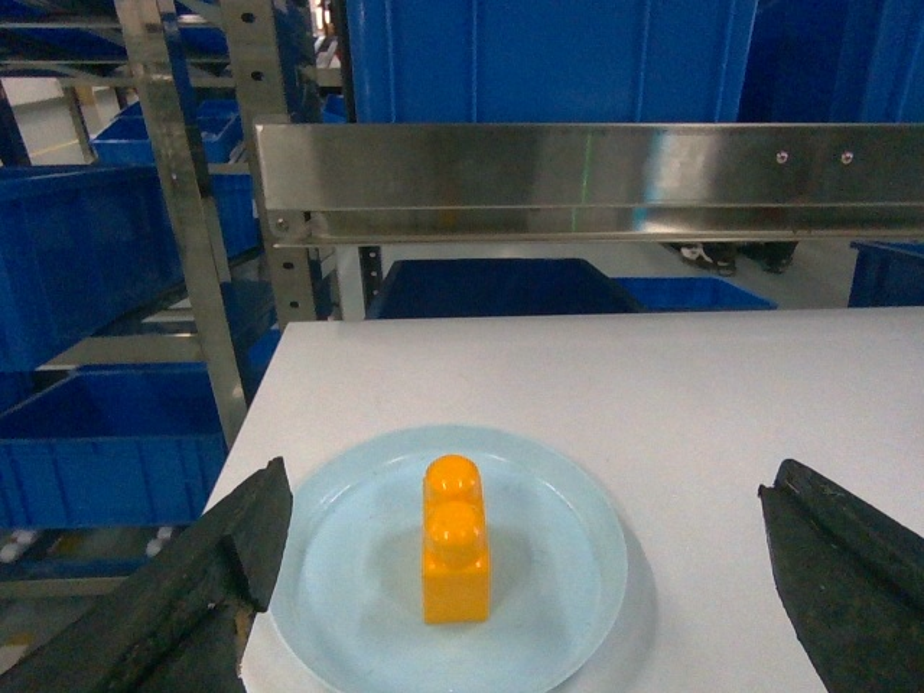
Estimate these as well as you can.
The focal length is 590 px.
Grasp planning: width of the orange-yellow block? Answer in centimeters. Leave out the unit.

2.8

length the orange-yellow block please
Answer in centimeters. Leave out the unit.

7.5

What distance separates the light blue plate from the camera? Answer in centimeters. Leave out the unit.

27.8

